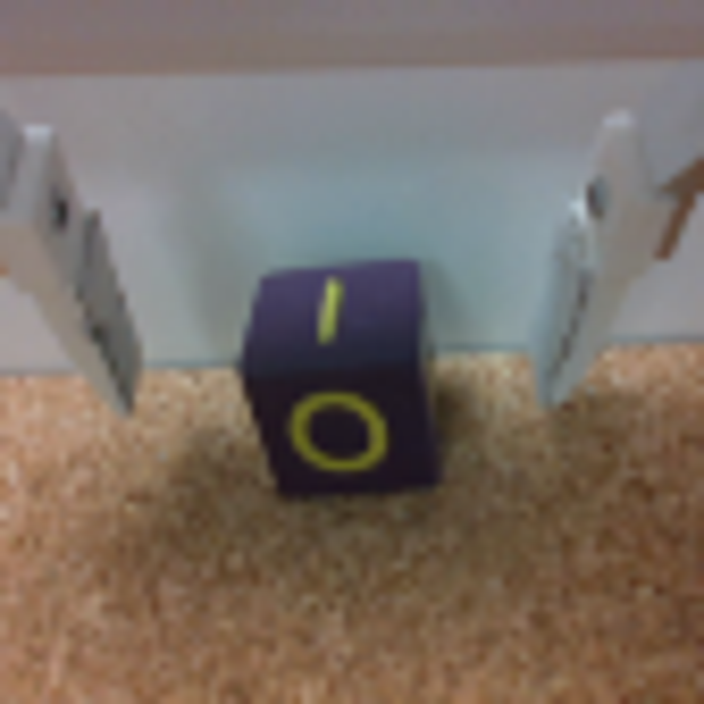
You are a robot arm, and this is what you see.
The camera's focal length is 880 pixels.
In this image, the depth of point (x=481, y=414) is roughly 19.7 cm.
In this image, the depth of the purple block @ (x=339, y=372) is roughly 16.3 cm.
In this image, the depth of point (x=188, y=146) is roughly 18.9 cm.
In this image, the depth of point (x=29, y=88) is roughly 18.7 cm.
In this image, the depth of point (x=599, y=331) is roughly 16.6 cm.
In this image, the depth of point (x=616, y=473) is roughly 17.8 cm.
